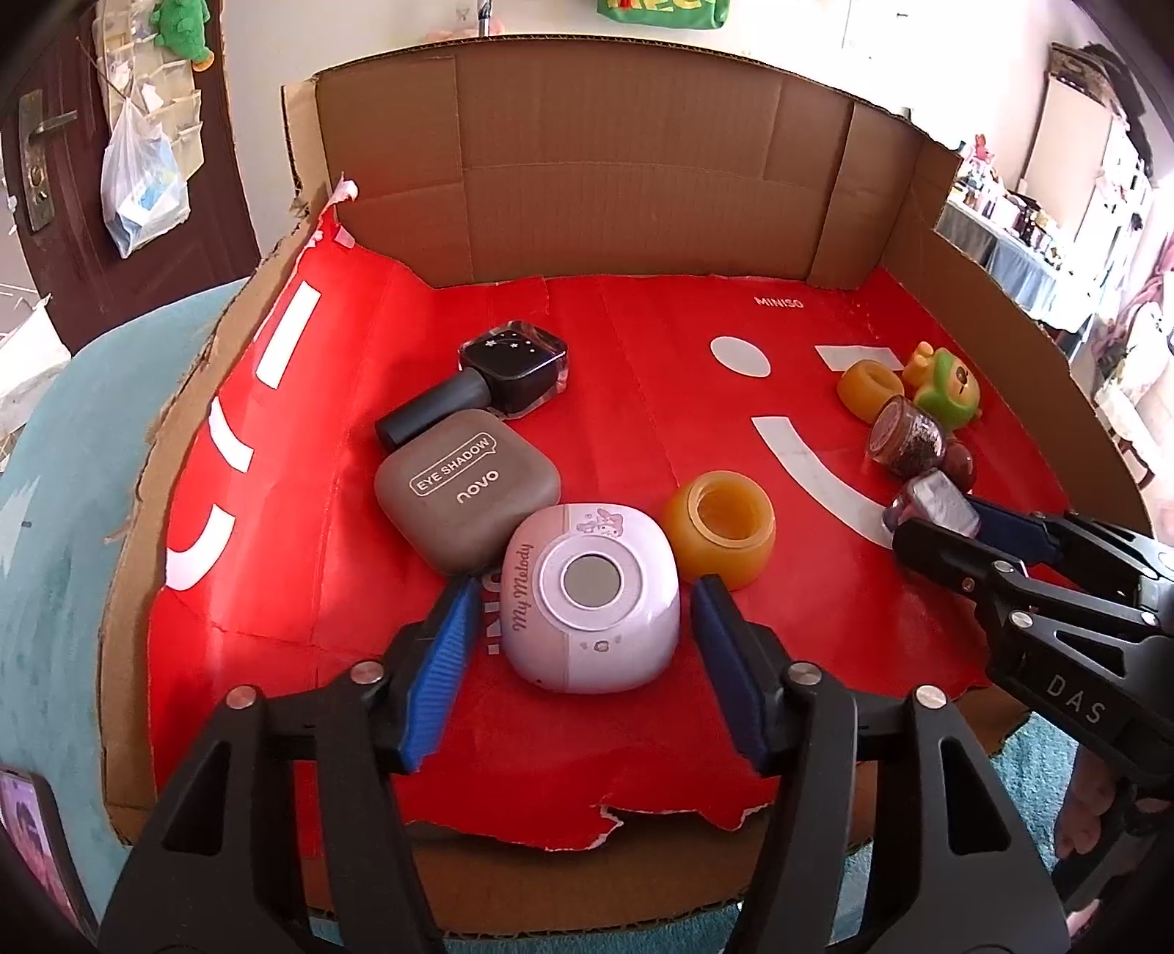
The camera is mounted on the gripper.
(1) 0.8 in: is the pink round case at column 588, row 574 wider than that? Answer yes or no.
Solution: Yes
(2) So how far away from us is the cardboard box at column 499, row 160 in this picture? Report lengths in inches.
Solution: 7.1
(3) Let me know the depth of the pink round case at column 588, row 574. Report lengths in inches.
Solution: 4.2
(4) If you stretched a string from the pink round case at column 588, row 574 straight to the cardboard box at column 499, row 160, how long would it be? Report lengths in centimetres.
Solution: 19.5
